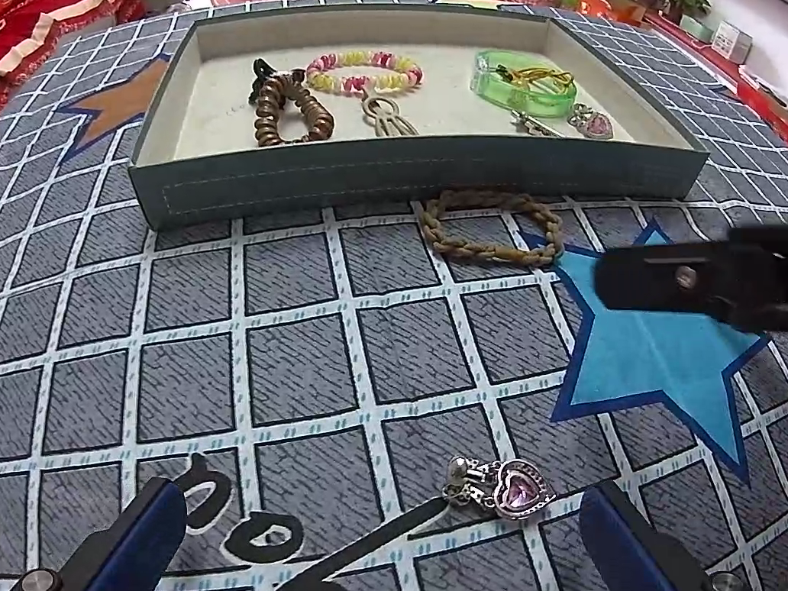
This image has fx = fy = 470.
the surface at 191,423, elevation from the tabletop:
0 inches
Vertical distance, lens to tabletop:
5 inches
